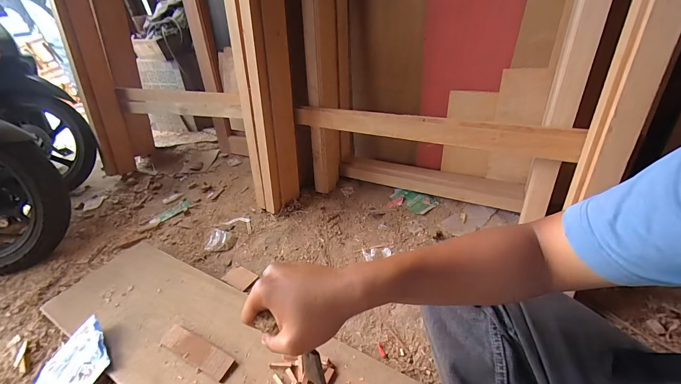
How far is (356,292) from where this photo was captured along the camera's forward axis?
0.284 meters

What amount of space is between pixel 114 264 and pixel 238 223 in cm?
37.0

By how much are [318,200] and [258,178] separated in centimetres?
22.7

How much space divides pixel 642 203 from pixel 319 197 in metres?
0.924

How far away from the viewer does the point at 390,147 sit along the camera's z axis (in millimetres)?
1151

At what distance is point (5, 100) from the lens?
124.0 centimetres

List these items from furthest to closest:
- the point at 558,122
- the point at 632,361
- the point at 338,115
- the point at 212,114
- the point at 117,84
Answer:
the point at 117,84
the point at 212,114
the point at 338,115
the point at 558,122
the point at 632,361

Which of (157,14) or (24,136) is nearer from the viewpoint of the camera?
(24,136)

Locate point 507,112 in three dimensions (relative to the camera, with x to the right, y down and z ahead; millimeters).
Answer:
(531, -252, 958)

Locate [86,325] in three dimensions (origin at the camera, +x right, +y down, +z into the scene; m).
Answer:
(-0.586, 0.308, 0.695)

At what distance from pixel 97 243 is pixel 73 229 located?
0.193m

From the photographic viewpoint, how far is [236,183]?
1.284 metres

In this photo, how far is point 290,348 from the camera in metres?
0.264

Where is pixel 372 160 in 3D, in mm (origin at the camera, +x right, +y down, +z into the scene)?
(128, -126, 1192)

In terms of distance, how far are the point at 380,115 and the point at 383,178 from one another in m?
0.317

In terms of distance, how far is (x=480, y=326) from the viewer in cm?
40.7

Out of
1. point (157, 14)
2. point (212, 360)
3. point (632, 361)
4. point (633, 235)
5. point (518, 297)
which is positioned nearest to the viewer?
point (633, 235)

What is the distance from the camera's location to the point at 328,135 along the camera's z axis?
1.023m

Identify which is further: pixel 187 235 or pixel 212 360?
pixel 187 235

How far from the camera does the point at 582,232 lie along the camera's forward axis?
11.39 inches

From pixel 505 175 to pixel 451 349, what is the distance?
0.786 metres

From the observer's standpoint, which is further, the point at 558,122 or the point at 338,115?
the point at 338,115

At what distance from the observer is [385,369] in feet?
1.885
